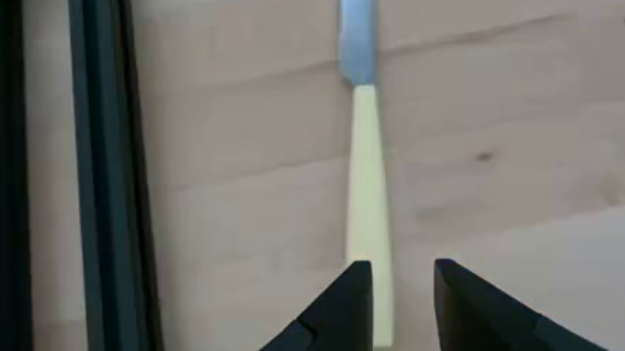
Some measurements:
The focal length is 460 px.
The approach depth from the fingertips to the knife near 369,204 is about 87 mm.
